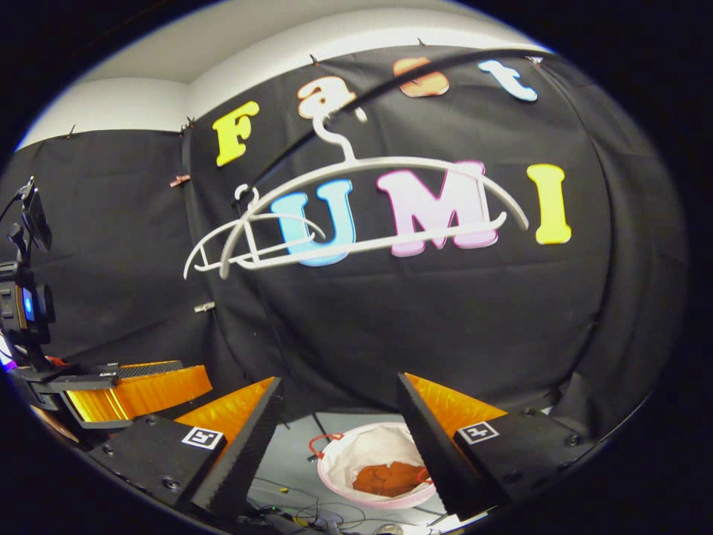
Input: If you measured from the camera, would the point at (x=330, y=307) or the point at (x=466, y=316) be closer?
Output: That's the point at (x=466, y=316).
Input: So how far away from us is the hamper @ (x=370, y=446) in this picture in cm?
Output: Depth: 54.8 centimeters.
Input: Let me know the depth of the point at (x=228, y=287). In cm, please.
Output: Roughly 93.9 centimeters from the viewpoint.
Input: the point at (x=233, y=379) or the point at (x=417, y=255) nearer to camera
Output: The point at (x=417, y=255) is closest.
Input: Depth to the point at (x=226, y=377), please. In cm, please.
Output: The camera is 93.5 centimeters from the point at (x=226, y=377).
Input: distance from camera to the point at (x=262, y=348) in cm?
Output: 101.0 centimeters or so.
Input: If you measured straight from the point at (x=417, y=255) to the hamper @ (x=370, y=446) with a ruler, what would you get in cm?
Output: Close to 72.3 centimeters.
